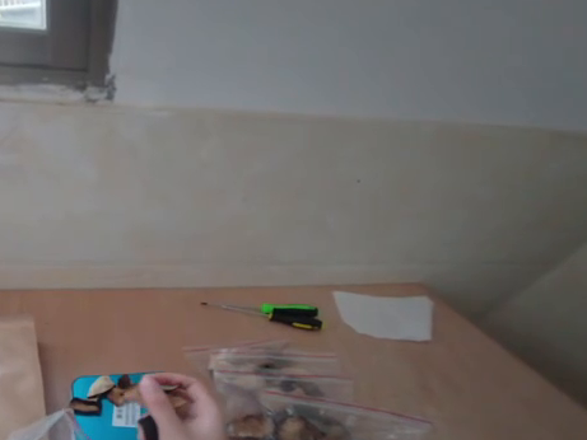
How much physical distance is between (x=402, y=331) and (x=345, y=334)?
95 mm

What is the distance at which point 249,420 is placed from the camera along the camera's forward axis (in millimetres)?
454

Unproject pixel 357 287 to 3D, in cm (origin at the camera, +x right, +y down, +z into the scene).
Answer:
(11.2, 16.6, 83.9)

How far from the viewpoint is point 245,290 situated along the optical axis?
731 millimetres

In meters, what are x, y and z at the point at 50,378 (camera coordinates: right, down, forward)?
(-0.276, 0.253, 0.404)

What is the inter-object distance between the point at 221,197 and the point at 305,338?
310mm

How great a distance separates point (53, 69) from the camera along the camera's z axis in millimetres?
430

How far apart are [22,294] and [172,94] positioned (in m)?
0.443

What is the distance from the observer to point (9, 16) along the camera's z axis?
0.396 meters

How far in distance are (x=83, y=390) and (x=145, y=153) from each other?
0.395 m

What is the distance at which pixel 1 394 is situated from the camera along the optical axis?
1.053 ft

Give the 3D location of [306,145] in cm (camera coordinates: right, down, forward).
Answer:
(1.0, -12.9, 63.3)

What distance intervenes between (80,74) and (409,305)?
0.699m

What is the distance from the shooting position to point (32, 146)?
44.8 cm

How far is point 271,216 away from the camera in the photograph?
2.214 ft

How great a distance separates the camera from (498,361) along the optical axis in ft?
2.416

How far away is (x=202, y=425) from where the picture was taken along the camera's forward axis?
0.868ft
